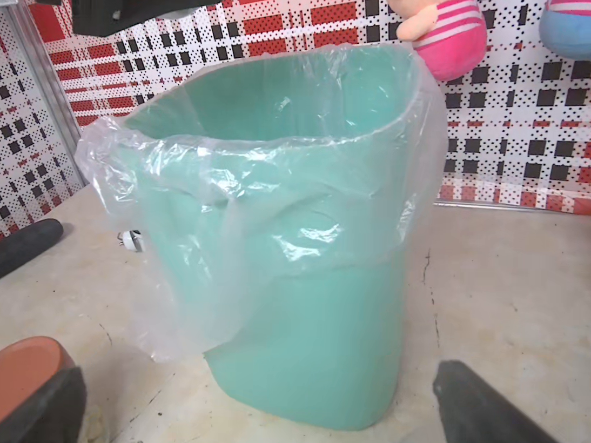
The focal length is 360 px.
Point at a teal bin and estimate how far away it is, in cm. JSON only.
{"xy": [272, 173], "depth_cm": 17.7}
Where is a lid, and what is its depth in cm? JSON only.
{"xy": [17, 371], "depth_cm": 28.9}
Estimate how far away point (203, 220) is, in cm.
20.8
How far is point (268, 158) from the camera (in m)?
0.17
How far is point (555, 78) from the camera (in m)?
0.47
